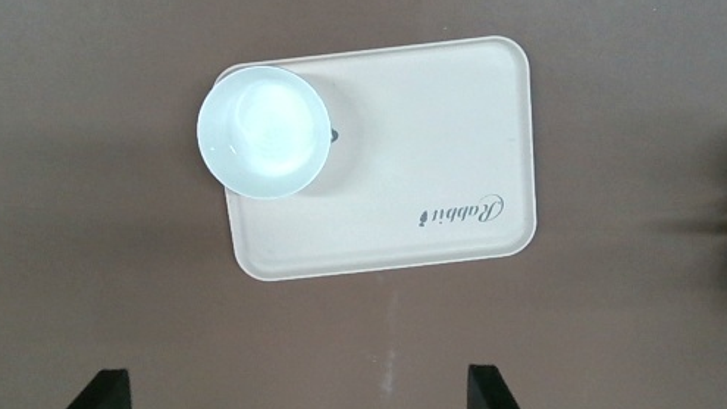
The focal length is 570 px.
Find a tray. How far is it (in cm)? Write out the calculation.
Pixel: (438, 171)
Edges: (368, 50), (392, 268)
Size in the image = √((392 - 368)² + (268 - 50)²) = 219 px
Physical size ≈ 22.0 cm
Depth = focal length × physical size / size in the image = 570 × 22.0 / 219 = 57.3 cm
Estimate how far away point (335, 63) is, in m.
0.546
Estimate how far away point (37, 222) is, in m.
0.577
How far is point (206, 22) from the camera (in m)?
0.541
